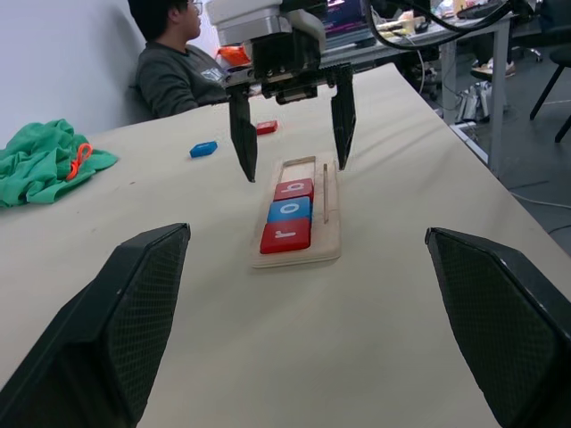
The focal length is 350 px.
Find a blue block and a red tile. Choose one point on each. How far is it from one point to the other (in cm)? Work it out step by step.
Blue block: pixel (292, 209), depth ≈ 24.7 cm
Red tile: pixel (282, 236), depth ≈ 22.2 cm
Difference in the image plane ≈ 1.9 cm
Depth difference = 24.7 - 22.2 = 2.5 cm
Total distance = √(difference in the image plane² + depth difference²) = √(1.9² + 2.5²) = 3.1 cm
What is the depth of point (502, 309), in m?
0.068
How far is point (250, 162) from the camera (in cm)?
27.3
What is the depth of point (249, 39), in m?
0.194
